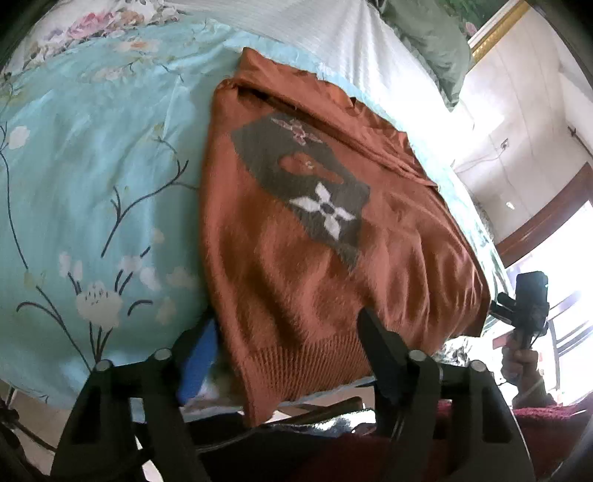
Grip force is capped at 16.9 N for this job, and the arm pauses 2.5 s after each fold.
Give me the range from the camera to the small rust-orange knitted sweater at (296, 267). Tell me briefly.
About 0.141 metres from the camera.

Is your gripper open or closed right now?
Open

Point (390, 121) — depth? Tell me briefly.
0.592 metres, roughly.

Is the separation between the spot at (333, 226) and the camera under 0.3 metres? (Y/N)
Y

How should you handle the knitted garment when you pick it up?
Grip gently, avoid snagging the knit

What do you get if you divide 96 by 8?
Dividing 96 by 8 gives 12.

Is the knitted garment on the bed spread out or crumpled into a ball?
Spread out mostly flat

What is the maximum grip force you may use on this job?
The maximum grip force is 16.9 N.

